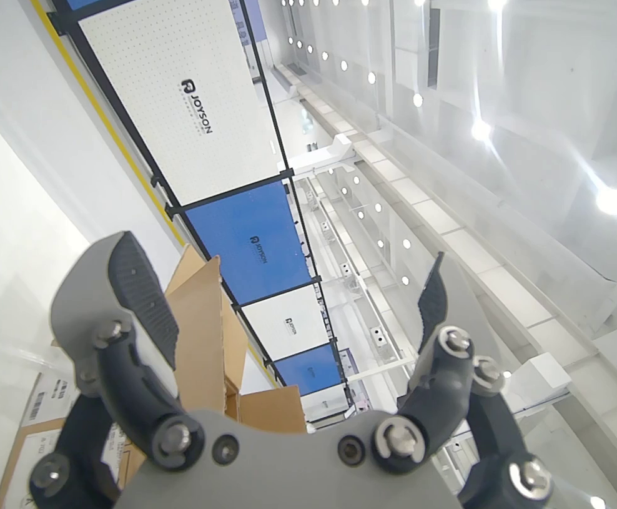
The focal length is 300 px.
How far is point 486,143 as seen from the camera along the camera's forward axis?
28.584ft

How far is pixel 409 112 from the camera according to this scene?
1088.1 cm

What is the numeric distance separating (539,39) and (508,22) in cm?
94.0

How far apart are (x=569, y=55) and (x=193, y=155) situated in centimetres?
827.2

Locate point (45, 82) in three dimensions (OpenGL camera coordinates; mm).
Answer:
(-1419, 926, -1404)

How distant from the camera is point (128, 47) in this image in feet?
5.85

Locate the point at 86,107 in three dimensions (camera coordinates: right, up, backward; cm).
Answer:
(-142.7, 94.2, -173.3)

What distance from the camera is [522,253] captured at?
28.738 ft

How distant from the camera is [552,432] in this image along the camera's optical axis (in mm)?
7300

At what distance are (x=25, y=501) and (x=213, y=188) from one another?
2.54 m

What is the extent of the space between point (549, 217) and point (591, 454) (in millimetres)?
5642

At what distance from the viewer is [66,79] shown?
1595 millimetres

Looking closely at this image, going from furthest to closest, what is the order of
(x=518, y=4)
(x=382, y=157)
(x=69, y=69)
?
(x=382, y=157), (x=518, y=4), (x=69, y=69)

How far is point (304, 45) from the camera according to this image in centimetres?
1394.7

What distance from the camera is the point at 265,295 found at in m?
3.65

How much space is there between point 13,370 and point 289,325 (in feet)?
12.86

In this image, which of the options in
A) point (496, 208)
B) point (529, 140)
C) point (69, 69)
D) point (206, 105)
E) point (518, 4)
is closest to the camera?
point (69, 69)

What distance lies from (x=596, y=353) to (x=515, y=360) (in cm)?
184.7

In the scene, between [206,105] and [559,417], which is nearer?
[206,105]

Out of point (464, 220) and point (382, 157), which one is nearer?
point (464, 220)

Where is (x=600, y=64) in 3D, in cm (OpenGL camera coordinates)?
(590.4, 381.3, -556.4)

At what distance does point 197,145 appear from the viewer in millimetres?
2313
